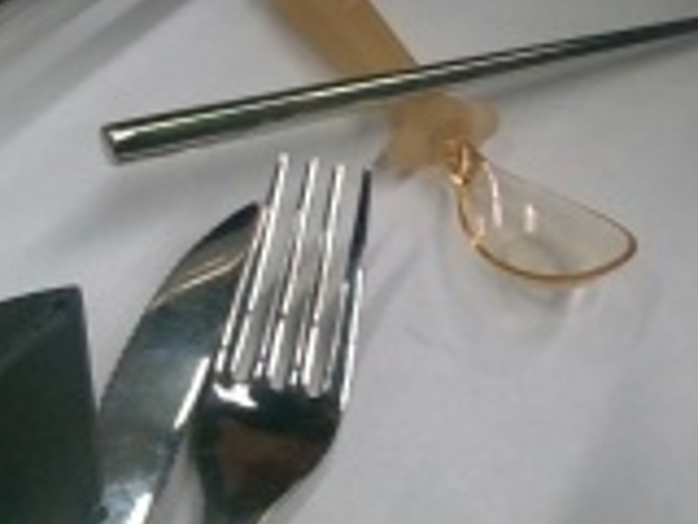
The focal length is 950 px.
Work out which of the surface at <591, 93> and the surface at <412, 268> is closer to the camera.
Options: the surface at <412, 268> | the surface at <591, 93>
the surface at <412, 268>
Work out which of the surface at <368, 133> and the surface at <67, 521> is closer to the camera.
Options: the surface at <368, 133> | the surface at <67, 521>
the surface at <67, 521>
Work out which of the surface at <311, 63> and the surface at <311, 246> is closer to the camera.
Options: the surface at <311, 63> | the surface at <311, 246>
the surface at <311, 246>
